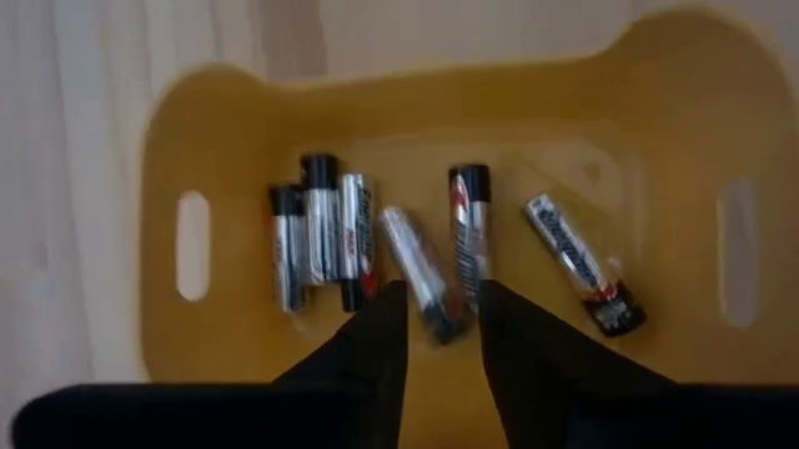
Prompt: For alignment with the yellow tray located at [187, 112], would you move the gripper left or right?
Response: left

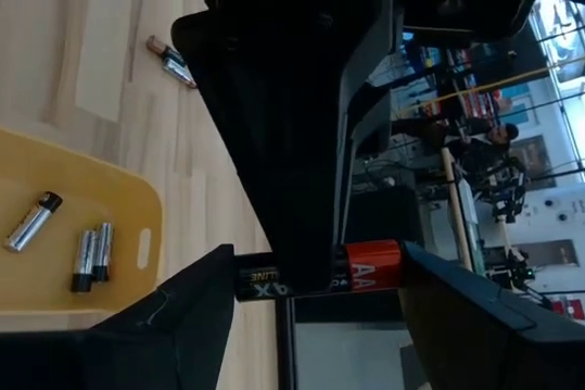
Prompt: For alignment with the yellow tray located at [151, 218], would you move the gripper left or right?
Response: left

